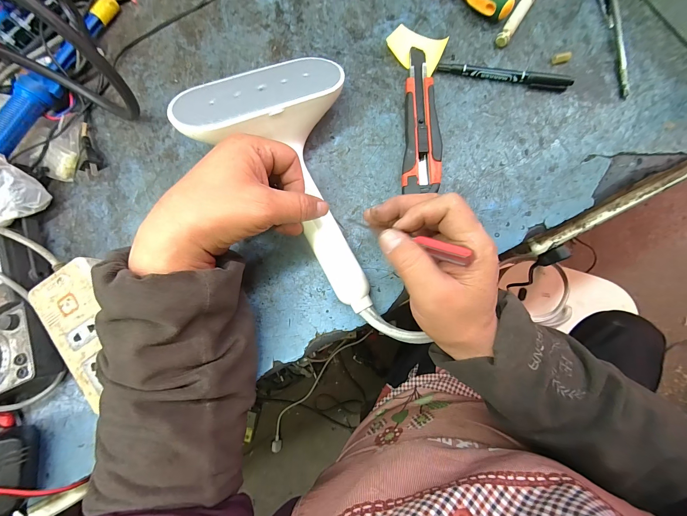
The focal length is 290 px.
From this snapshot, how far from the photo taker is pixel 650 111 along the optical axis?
11.67 inches

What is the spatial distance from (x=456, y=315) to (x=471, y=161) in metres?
0.18

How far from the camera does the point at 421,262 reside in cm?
21.2

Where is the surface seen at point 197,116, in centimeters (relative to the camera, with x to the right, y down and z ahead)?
(-12.7, -12.3, 25.3)

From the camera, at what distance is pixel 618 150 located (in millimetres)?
292

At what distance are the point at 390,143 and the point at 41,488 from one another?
510 millimetres

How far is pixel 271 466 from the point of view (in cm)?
101.4

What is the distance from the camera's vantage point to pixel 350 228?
31.1 centimetres

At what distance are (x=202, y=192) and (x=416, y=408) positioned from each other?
0.33 meters

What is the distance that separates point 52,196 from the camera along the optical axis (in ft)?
1.12

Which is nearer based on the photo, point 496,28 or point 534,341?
point 534,341

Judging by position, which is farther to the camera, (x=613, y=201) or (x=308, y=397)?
(x=308, y=397)

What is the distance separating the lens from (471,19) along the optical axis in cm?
33.1

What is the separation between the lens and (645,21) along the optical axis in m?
0.31

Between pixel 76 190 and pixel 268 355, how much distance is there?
0.31 meters

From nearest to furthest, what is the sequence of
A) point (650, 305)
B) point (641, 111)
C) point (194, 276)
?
point (194, 276), point (641, 111), point (650, 305)

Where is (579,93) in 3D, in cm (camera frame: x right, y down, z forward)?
(25.1, -17.5, 30.9)

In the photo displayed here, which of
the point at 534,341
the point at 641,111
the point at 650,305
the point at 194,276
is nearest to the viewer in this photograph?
the point at 194,276

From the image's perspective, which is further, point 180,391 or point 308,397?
point 308,397

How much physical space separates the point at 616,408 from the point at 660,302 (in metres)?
1.20

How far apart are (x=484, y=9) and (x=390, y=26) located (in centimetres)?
10.1

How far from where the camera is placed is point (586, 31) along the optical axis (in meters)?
0.32

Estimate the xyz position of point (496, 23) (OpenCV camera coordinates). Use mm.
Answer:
(171, -263, 326)
